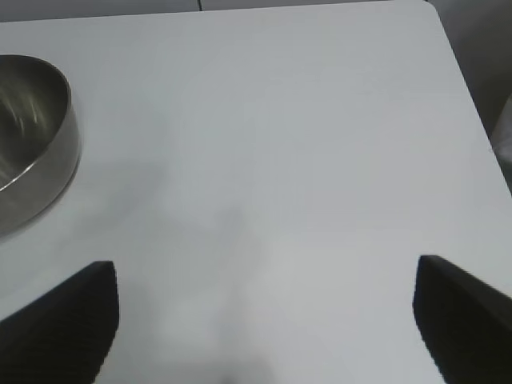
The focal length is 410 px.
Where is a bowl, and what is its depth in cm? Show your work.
Pixel: (40, 140)
Edges: (39, 212), (40, 59)
Apparent size = sqrt((40 - 39)^2 + (212 - 59)^2) = 153 px
Physical size ≈ 15.6 cm
Depth = focal length * physical size / apparent size = 410 * 15.6 / 153 = 41.8 cm
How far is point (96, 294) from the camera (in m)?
0.107
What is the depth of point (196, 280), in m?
0.351
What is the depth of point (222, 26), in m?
0.591
